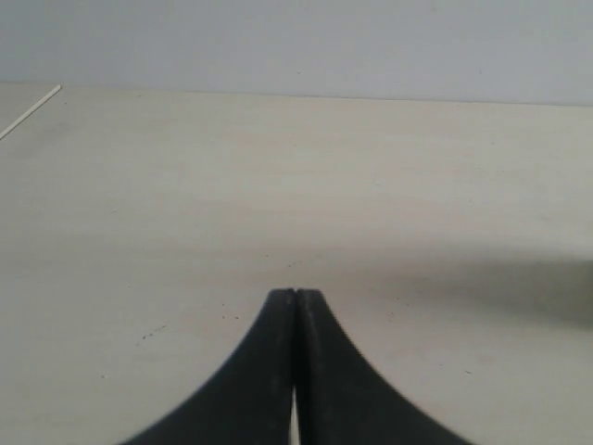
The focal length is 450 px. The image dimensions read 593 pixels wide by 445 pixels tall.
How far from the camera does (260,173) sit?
496 mm

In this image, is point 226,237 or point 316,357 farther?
point 226,237

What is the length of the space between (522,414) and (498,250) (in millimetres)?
155

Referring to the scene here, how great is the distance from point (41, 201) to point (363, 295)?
1.062ft

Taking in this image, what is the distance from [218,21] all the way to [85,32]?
7.23 inches

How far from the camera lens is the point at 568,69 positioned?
63.1 cm

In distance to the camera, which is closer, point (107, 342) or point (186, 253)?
point (107, 342)

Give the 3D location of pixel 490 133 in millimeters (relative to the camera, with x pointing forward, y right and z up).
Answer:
(584, 249, 86)

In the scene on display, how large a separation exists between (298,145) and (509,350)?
1.061 feet

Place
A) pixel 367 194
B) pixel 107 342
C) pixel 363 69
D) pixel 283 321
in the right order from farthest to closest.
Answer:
pixel 363 69, pixel 367 194, pixel 107 342, pixel 283 321

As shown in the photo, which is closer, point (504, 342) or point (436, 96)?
point (504, 342)

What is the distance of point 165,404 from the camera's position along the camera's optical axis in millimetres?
283

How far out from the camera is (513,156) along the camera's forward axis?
1.767 ft

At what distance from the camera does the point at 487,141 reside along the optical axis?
1.861ft

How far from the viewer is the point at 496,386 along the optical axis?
0.296 meters

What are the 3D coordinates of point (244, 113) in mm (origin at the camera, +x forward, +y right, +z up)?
(621, -69, 120)

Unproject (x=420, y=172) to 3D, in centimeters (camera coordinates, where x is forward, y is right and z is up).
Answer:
(50.4, 13.8, 3.2)

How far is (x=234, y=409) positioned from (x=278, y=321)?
0.031 metres

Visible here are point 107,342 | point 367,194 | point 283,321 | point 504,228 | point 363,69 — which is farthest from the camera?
point 363,69

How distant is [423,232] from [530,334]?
12.3cm

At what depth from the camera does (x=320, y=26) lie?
1.992 ft

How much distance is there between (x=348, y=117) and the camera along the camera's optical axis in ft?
2.022

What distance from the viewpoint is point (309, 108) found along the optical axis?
636 mm
